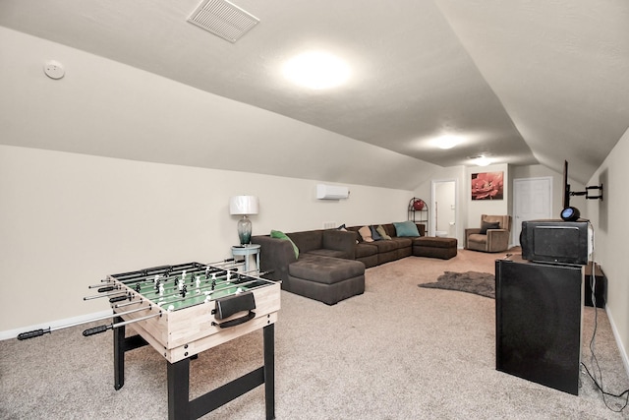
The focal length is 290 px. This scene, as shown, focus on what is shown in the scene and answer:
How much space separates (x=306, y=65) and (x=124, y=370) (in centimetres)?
272

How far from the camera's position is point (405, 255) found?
6.60m

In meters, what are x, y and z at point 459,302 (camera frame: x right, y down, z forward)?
(1.80, 1.14, 3.56)

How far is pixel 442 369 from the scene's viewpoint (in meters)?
2.12

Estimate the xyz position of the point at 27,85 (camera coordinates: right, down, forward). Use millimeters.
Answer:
(-2342, -1017, 2340)

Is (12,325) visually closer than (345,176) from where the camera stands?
Yes

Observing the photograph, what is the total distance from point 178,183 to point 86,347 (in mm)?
2025

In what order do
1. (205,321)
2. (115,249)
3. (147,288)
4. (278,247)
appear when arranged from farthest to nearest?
(278,247) > (115,249) > (147,288) > (205,321)

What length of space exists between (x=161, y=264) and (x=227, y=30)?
2.85m

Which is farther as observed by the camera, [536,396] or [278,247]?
[278,247]

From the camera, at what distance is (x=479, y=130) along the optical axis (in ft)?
14.5

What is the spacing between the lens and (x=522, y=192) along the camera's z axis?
8.09 m

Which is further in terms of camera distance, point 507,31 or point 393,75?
point 393,75

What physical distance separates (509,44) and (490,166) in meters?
7.12

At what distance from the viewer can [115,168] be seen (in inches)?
129

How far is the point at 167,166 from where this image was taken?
3.69m

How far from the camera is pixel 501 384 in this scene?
1.95m

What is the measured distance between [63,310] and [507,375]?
4066 millimetres

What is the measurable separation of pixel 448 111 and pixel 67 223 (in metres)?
4.48

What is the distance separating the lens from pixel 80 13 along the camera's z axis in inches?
70.3

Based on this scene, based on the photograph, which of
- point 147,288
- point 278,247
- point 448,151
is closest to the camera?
point 147,288

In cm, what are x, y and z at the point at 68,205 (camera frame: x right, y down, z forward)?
(-255, -5, 297)

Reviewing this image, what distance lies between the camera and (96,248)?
3.14 metres
